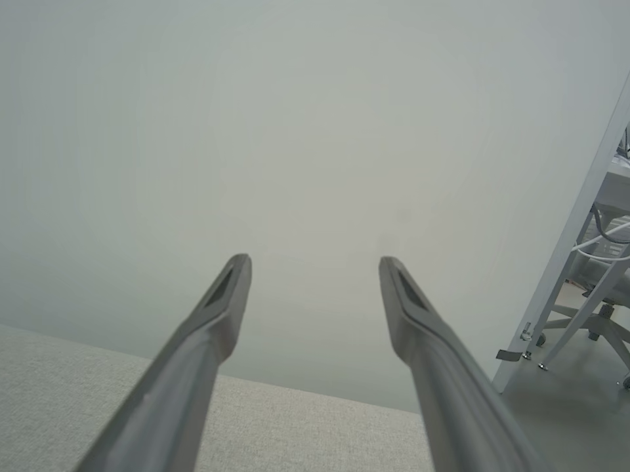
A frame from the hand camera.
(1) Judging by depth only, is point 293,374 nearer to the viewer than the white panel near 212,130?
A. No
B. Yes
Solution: A. No
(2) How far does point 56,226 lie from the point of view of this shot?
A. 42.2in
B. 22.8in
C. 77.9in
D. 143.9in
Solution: B. 22.8in
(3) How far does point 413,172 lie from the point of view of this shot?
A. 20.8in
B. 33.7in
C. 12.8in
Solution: A. 20.8in
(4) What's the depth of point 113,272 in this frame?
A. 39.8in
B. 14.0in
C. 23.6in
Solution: C. 23.6in
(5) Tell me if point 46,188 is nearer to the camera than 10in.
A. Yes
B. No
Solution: B. No
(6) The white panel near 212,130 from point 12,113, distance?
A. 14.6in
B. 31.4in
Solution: A. 14.6in
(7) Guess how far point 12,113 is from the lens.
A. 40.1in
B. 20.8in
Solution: B. 20.8in
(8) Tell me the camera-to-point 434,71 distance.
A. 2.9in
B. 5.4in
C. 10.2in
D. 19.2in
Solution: D. 19.2in
